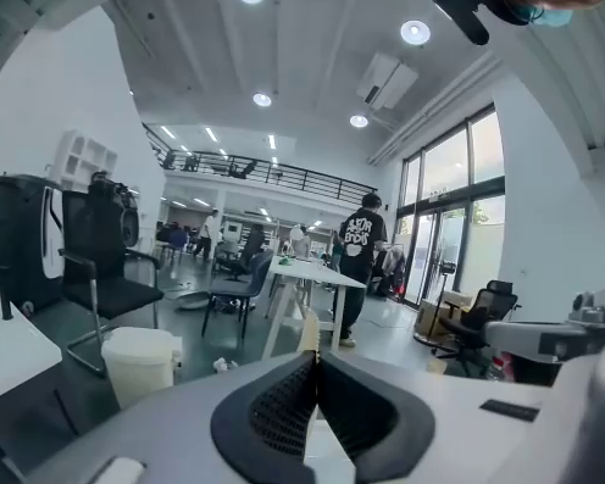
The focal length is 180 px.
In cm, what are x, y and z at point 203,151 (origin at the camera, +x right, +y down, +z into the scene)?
(-344.3, -318.4, 577.7)

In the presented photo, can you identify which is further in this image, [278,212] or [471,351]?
[278,212]

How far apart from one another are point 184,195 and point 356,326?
6.39 m

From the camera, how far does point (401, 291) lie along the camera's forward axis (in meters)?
3.94

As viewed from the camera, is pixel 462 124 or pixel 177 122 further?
pixel 177 122

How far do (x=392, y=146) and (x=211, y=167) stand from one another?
5.70 meters

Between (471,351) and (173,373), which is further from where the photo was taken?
(471,351)

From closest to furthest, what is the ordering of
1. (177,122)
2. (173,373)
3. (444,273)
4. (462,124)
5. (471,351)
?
(173,373)
(471,351)
(444,273)
(462,124)
(177,122)

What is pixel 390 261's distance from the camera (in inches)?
162.20

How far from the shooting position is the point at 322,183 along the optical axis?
6.03m

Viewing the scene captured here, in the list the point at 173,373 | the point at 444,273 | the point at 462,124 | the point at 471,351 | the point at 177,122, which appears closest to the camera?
the point at 173,373

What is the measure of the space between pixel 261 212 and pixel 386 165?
14.822ft

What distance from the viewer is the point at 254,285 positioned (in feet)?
5.08

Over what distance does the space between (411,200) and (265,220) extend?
4670mm

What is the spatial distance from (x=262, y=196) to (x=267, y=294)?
3686 millimetres

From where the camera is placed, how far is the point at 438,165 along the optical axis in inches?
146.82

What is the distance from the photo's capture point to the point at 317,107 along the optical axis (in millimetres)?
5139

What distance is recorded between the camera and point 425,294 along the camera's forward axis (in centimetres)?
335.1

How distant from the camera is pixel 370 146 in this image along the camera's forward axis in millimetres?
5700

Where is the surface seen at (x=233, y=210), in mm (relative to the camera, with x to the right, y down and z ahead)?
(-2397, -1128, 6259)

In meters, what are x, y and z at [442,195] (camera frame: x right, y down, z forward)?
(2.987, -1.068, 3.367)

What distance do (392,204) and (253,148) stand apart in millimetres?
4786

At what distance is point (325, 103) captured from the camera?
488.9 cm
